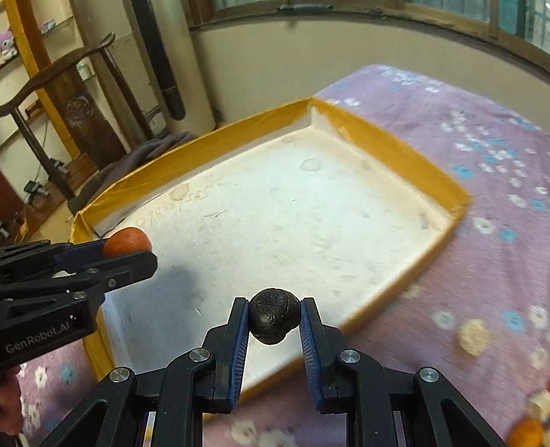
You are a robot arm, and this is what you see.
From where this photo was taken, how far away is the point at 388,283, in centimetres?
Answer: 18.4 cm
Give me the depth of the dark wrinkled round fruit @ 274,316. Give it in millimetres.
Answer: 106 mm
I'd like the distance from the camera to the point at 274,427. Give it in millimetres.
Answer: 128 mm
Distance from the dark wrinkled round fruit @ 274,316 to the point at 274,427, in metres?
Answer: 0.090 m
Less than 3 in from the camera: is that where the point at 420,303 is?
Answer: no
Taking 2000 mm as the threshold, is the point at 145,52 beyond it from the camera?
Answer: no
